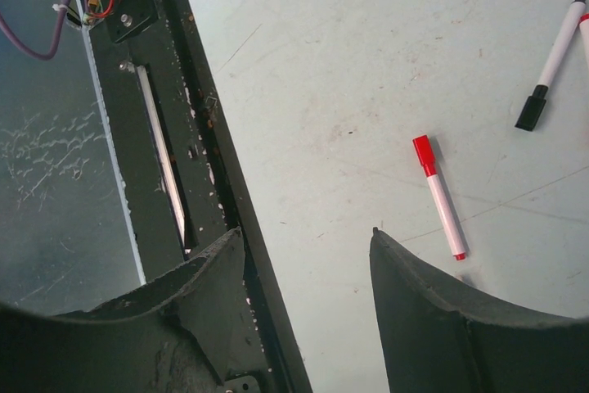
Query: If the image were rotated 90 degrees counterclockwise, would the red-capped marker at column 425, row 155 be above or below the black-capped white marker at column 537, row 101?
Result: below
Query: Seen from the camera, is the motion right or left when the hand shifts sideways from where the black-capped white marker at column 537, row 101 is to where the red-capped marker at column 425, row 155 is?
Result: left
